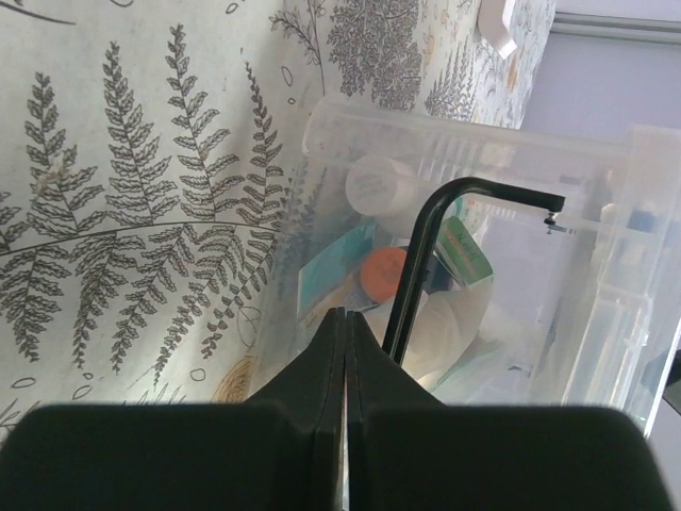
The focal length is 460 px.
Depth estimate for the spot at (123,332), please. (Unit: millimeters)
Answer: 127 mm.
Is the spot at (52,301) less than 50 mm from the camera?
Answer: No
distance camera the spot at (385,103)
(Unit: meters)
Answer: Somewhere near 0.243 m.
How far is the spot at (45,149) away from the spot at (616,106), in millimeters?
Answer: The distance is about 913 mm.
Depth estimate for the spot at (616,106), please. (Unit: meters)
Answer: 0.786 m, roughly.
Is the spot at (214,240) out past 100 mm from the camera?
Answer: Yes
